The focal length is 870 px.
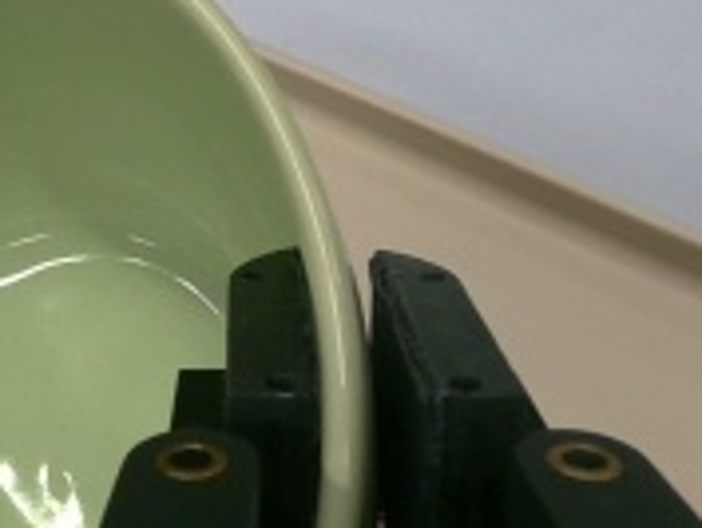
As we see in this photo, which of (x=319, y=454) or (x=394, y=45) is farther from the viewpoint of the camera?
(x=394, y=45)

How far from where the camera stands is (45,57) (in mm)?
118

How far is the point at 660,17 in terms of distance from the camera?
24.8 centimetres

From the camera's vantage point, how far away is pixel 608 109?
23.7 centimetres

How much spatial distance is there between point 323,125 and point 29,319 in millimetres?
111

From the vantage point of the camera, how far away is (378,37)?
0.848ft

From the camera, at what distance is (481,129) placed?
0.239 metres

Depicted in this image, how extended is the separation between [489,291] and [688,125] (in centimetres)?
7.0

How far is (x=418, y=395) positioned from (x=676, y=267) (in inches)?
5.95

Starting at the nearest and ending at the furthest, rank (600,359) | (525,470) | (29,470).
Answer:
(525,470) → (29,470) → (600,359)

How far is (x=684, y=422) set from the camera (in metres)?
0.196

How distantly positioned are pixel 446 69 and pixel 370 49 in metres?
0.024

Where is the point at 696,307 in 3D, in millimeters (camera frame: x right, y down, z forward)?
(79, 10, 208)

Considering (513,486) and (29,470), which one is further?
(29,470)

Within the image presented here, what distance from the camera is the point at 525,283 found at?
21.6 centimetres

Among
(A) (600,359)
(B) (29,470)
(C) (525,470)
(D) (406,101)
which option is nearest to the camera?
(C) (525,470)

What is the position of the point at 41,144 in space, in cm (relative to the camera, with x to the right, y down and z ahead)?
(-5.2, -2.0, 14.0)

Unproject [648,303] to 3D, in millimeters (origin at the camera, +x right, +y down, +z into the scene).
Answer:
(69, 9, 210)

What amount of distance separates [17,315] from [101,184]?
0.035 metres

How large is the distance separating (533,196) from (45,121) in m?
0.129

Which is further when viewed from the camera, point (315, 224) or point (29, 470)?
point (29, 470)

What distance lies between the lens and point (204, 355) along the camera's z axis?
0.506ft

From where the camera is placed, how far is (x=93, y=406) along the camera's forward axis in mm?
157
